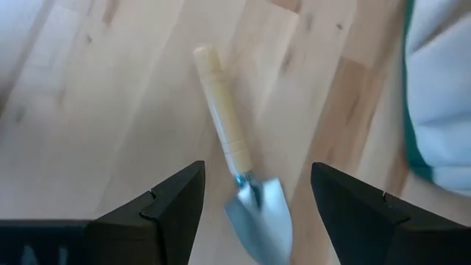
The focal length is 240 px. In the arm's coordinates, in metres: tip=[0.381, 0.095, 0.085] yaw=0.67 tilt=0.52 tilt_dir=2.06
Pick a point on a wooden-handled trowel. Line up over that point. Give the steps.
Wooden-handled trowel: pixel (257, 210)
Going straight down, the gripper lands at: (243, 175)
Offset right in the picture ≈ 0.012 m
Offset up in the picture ≈ -0.026 m
Picture right, in the arm's axes = (cos(yaw), sin(yaw)) = (cos(0.67), sin(0.67)) = (0.784, 0.621)
Picture up, in the arm's axes = (-sin(yaw), cos(yaw)) = (-0.621, 0.784)
Move = offset right * picture right + offset up * picture up = 0.012 * (0.784, 0.621) + (-0.026) * (-0.621, 0.784) = (0.026, -0.013) m
Target = tip + move = (0.381, 0.095) + (0.026, -0.013) = (0.407, 0.082) m
Distance to move = sqrt(0.026^2 + (-0.013)^2) = 0.029 m
Lined up already (within 0.02 m)? 0.029 >= 0.02, so no
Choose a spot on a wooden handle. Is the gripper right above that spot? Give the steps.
Wooden handle: pixel (211, 76)
Going straight down, the gripper lands at: (243, 175)
Offset right in the picture ≈ -0.023 m
Offset up in the picture ≈ 0.066 m
Picture right, in the arm's axes = (cos(yaw), sin(yaw)) = (cos(0.67), sin(0.67)) = (0.784, 0.621)
Picture up, in the arm's axes = (-sin(yaw), cos(yaw)) = (-0.621, 0.784)
Move = offset right * picture right + offset up * picture up = -0.023 * (0.784, 0.621) + 0.066 * (-0.621, 0.784) = (-0.059, 0.037) m
Target = tip + move = (0.381, 0.095) + (-0.059, 0.037) = (0.322, 0.132) m
Distance to move = sqrt((-0.059)^2 + 0.037^2) = 0.070 m
Lined up (within 0.02 m)? 0.070 >= 0.02, so no
